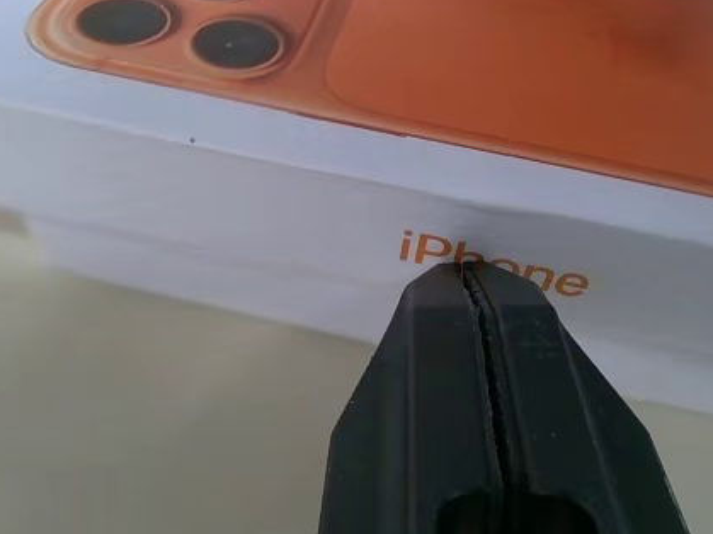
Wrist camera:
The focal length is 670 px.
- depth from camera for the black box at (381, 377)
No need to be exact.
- I can't answer that: there isn't a black box in the photo.
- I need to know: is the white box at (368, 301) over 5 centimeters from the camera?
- Yes
